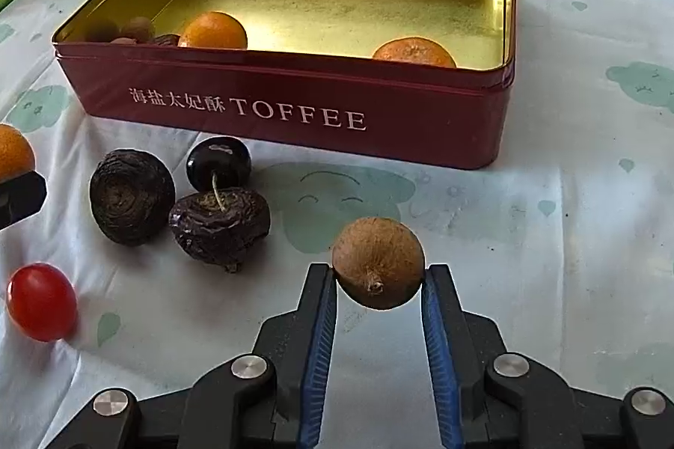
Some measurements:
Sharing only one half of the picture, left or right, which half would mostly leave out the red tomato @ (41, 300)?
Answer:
right
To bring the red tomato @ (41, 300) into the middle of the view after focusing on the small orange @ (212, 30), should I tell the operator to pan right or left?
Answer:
left
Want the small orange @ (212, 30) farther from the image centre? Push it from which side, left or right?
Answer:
right
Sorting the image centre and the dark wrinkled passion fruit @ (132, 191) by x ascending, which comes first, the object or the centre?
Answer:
the object
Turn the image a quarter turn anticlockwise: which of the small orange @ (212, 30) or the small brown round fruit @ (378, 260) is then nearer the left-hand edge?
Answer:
the small orange
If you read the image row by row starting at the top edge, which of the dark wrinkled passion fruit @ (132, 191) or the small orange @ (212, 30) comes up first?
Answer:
the small orange
